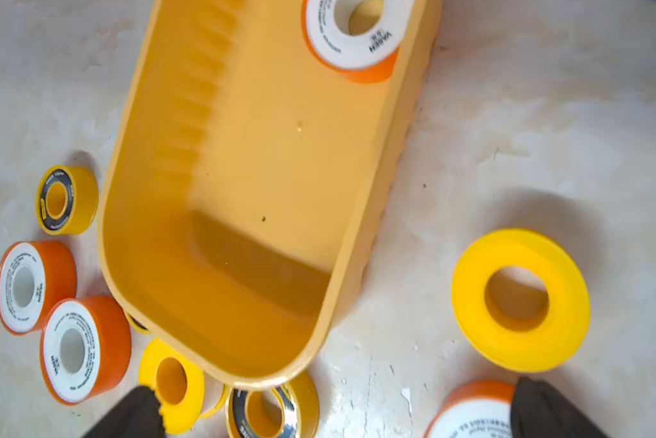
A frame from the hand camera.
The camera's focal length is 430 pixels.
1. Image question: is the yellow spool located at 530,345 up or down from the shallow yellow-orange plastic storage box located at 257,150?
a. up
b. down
b
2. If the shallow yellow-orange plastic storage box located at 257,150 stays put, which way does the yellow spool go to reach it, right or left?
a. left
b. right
a
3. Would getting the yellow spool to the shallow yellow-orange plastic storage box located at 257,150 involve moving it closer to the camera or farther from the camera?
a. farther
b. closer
a
